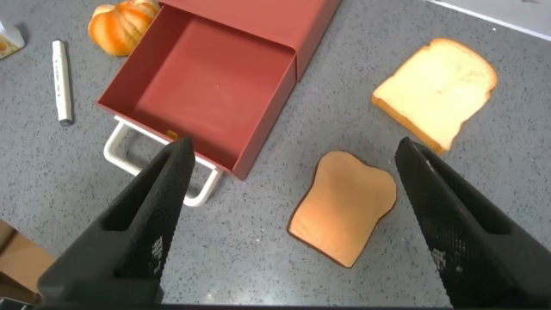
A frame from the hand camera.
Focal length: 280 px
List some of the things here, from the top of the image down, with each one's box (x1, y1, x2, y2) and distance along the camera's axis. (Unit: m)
1. orange pumpkin: [89, 0, 159, 56], 0.390 m
2. red drawer box: [98, 0, 339, 179], 0.394 m
3. white bread slice: [372, 38, 498, 154], 0.343 m
4. white marker: [53, 40, 73, 127], 0.416 m
5. white object: [103, 115, 222, 207], 0.350 m
6. brown cardboard box: [0, 220, 54, 302], 0.418 m

